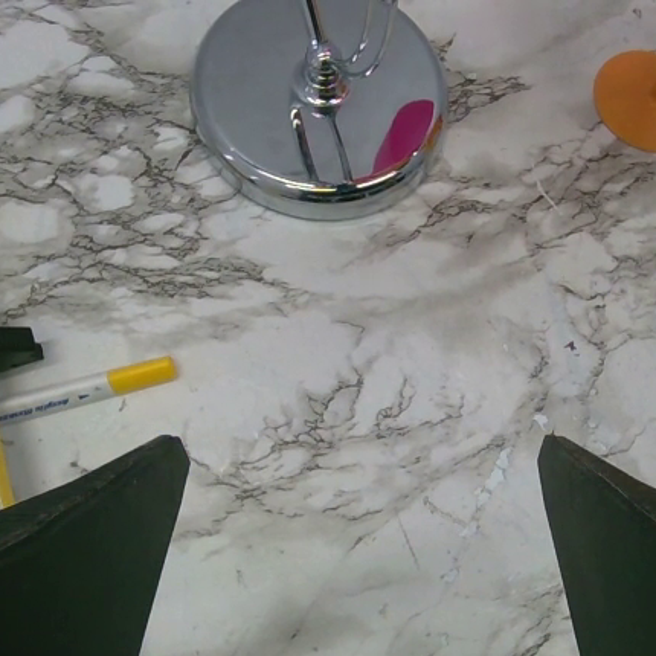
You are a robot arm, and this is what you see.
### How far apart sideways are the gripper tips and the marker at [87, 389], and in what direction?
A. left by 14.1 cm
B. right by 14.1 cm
A. left by 14.1 cm

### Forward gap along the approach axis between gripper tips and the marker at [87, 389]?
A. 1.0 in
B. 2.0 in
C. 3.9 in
C. 3.9 in

